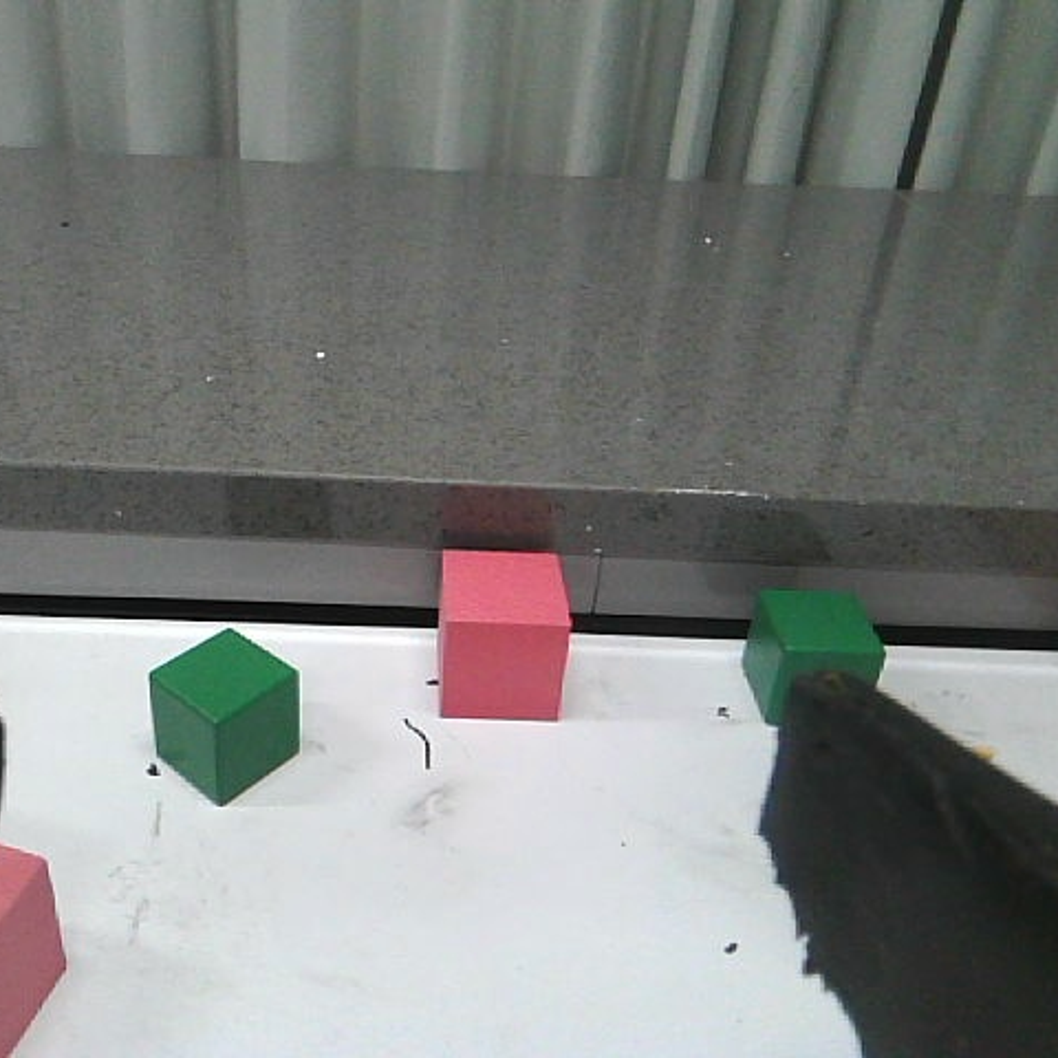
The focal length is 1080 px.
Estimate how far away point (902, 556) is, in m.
0.56
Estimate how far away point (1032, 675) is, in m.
0.58
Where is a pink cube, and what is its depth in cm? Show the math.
Pixel: (503, 618)
Edges: (502, 716), (506, 551)
Span in the image = sqrt((506 - 502)^2 + (716 - 551)^2) = 165 px
Actual span: about 8.2 cm
Depth = focal length * actual span / span in the image = 1080 * 8.2 / 165 = 53.7 cm
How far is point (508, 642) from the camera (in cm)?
50.7
